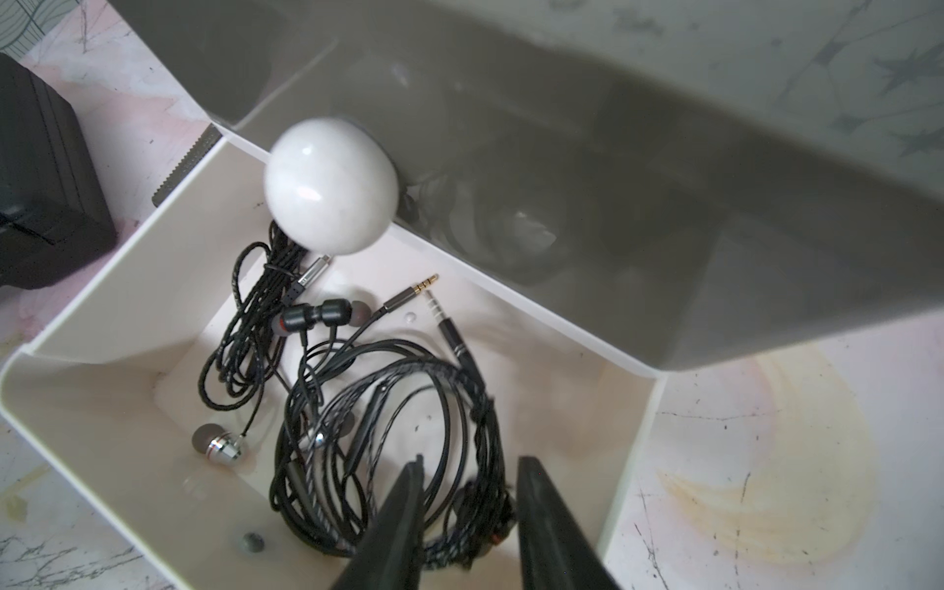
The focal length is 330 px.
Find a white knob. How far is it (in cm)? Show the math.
Position in the image: (329, 170)
Edge pixels: (284, 232), (375, 142)
Span in the image = √((375 − 284)² + (232 − 142)²) = 128 px
Physical span ≈ 2.8 cm
Distance = focal length × physical span / span in the image = 330 × 2.8 / 128 = 7.2 cm
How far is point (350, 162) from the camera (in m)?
0.07
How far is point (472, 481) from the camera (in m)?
0.14
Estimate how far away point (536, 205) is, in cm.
6.2
